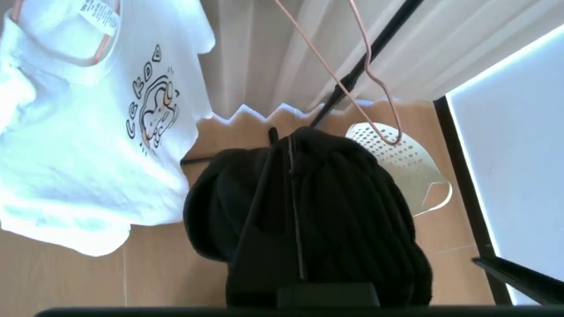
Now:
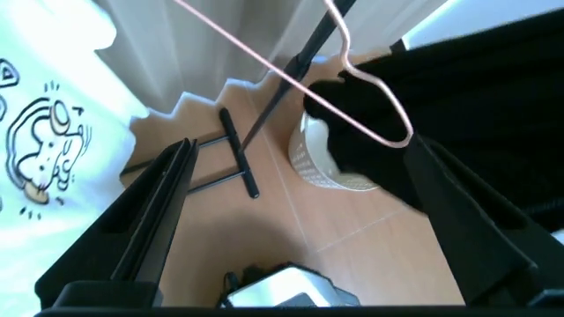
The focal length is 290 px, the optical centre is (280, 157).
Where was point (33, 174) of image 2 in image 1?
[147, 126]
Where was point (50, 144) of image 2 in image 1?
[159, 109]
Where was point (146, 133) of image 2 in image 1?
[206, 132]
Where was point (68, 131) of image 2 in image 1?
[169, 105]
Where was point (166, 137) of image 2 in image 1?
[220, 140]
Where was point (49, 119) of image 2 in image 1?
[164, 91]
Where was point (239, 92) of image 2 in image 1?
[289, 117]
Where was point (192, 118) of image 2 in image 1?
[245, 129]
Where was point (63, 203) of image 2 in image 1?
[155, 155]
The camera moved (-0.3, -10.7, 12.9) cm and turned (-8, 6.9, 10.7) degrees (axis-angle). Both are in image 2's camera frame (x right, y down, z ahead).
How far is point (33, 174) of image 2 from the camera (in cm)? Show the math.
Match in image 1: (147, 126)
Lens distortion: small
With the camera's turn undone = (147, 126) rotated by (8, -6.9, -10.7) degrees = (91, 112)
Disparity in y = 112 - 174 = -62 px
Pixels from centre = 112 - 157 = -45 px
Depth = (focal length * move down - pixels from centre * move ahead) / disparity = (290 * (-10.7) - (-45) * 12.9) / (-62) = (-3103 - (-580.5)) / (-62) = -2522.5 / (-62) = 40.7 cm
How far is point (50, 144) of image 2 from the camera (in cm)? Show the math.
Match in image 1: (159, 109)
Lens distortion: small
With the camera's turn undone = (159, 109) rotated by (8, -6.9, -10.7) degrees = (100, 91)
Disparity in y = 91 - 144 = -53 px
Pixels from centre = 91 - 157 = -66 px
Depth = (focal length * move down - pixels from centre * move ahead) / disparity = (290 * (-10.7) - (-66) * 12.9) / (-53) = (-3103 - (-851.4)) / (-53) = -2251.6 / (-53) = 42.5 cm
